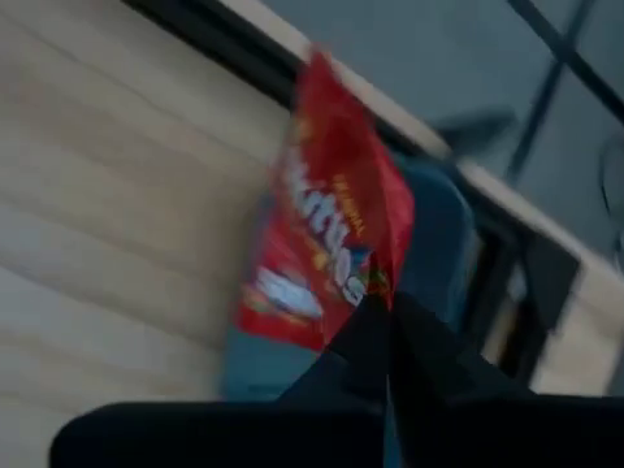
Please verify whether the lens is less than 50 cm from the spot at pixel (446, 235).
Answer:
yes
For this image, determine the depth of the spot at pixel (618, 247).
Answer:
Around 145.7 cm.
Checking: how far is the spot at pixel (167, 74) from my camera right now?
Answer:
20.9 cm from the camera.
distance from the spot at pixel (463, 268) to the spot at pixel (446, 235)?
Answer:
I get 1.8 cm.
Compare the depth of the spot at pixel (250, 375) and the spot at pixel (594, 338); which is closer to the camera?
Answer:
The spot at pixel (250, 375) sits closer.
